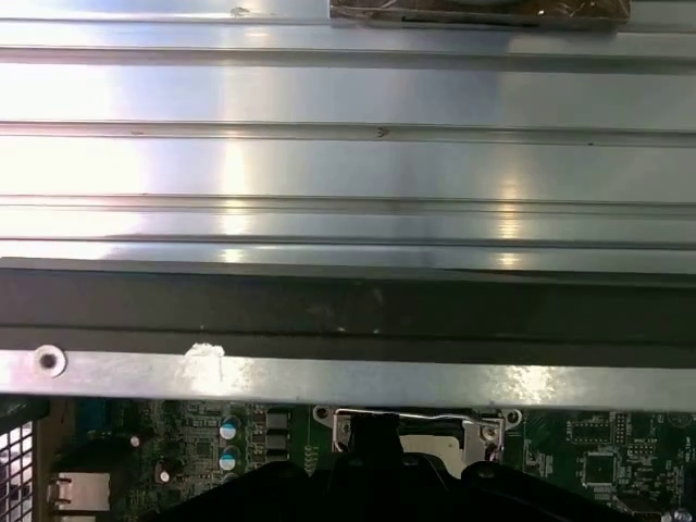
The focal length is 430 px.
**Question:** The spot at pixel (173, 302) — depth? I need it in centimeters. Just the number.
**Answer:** 6.1

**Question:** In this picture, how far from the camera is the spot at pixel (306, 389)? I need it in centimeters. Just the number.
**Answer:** 6.3

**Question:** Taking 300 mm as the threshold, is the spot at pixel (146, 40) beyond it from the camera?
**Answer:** no

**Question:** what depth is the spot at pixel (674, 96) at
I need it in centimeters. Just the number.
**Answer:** 23.1

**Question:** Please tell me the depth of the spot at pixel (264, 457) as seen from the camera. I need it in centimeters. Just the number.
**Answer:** 21.2

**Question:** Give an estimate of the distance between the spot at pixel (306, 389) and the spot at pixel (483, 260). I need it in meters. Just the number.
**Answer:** 0.194

